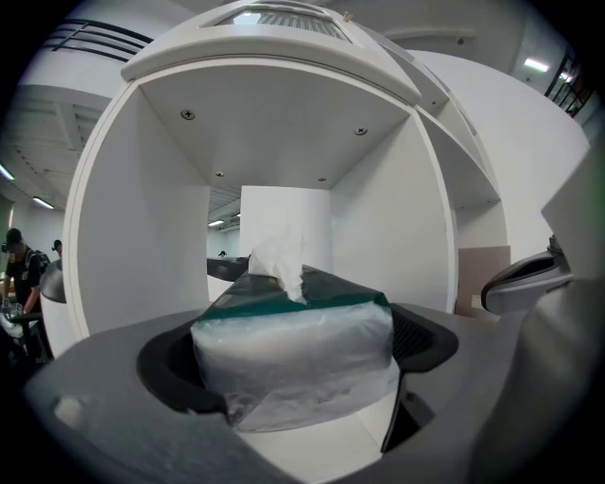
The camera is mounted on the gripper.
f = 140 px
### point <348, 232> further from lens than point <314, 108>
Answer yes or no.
yes

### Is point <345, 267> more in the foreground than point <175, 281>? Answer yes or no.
no

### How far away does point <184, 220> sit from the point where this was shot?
16.6cm

